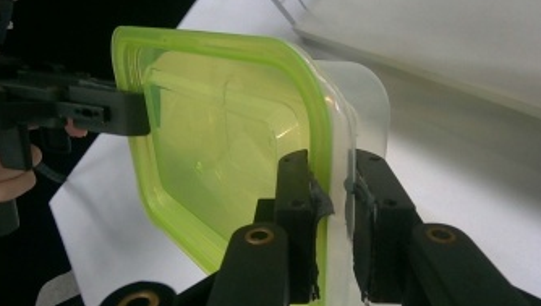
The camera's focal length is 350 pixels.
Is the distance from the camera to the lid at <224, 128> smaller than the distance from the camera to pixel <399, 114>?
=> yes
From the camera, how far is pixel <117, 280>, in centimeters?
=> I'd estimate 31.6 centimeters.
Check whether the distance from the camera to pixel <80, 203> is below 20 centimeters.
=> no
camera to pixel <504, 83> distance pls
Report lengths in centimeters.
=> 17.1 centimeters or so.
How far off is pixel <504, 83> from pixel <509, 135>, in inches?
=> About 1.1 inches.
